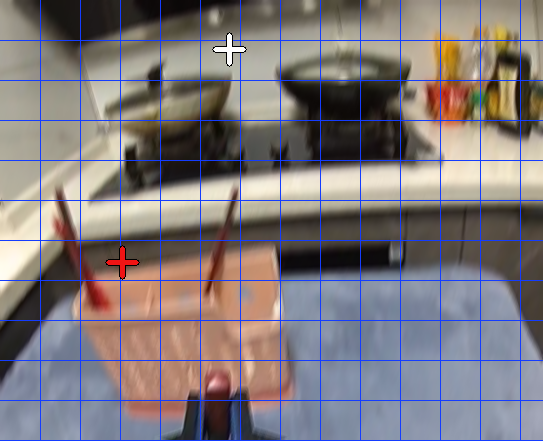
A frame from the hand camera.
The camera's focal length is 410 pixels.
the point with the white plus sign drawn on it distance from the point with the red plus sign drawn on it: 28.5 in
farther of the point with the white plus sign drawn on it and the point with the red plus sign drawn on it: the point with the white plus sign drawn on it
